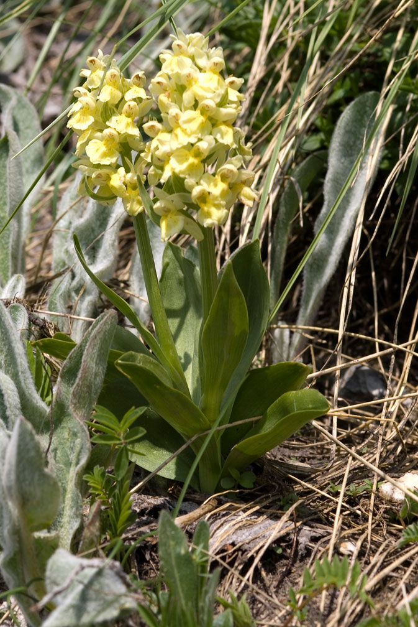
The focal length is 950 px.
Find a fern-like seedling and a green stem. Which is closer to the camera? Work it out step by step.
Fern-like seedling: pixel (328, 581), depth ≈ 30.0 cm
Green stem: pixel (157, 303), depth ≈ 34.7 cm
Comparison: 30.0 < 34.7
Closer to the camera: fern-like seedling
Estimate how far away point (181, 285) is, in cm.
38.7
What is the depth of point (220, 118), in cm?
31.1
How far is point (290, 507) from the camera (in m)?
0.352
